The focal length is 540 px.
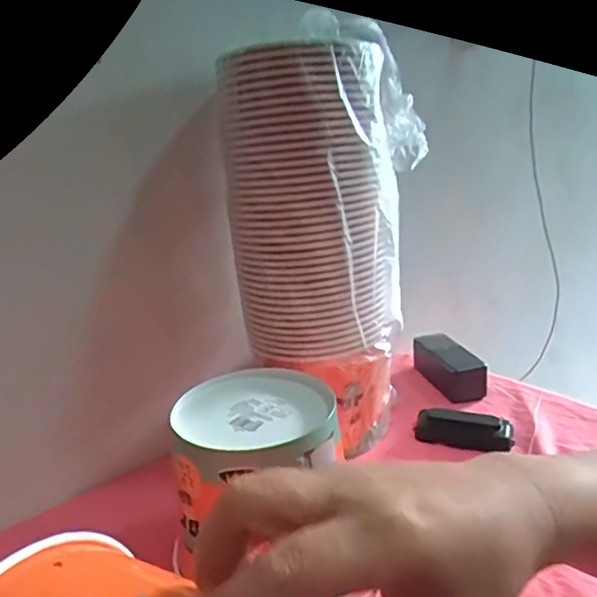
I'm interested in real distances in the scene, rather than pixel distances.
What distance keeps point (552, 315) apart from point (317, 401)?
3.651 feet

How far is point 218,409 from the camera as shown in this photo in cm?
44.3

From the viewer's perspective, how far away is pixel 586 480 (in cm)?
23.6

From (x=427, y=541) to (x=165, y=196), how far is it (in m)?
0.525

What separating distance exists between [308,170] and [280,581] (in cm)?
41.2

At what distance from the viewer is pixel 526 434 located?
24.25 inches

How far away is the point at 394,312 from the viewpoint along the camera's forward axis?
56.6 cm

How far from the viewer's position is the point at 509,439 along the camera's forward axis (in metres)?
0.596

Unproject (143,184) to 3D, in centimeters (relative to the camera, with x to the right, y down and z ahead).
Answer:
(-17.7, -13.0, 61.8)

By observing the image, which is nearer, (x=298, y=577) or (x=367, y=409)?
(x=298, y=577)

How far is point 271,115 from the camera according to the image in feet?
1.672

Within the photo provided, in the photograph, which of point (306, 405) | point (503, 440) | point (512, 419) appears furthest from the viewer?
point (512, 419)

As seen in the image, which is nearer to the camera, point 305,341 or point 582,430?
point 305,341

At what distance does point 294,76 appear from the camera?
0.485 metres

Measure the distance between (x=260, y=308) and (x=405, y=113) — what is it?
0.817ft

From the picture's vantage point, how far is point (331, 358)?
0.546 m

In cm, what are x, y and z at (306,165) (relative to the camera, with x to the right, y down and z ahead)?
(0.8, -12.6, 51.3)

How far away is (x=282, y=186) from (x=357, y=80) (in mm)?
120

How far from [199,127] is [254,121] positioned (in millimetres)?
83

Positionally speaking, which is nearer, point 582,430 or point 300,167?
point 300,167

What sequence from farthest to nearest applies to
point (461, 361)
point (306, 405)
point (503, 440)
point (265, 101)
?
1. point (461, 361)
2. point (503, 440)
3. point (265, 101)
4. point (306, 405)

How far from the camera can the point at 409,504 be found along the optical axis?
17.9cm

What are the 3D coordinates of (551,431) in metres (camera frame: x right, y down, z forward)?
(0.296, 0.156, 0.627)
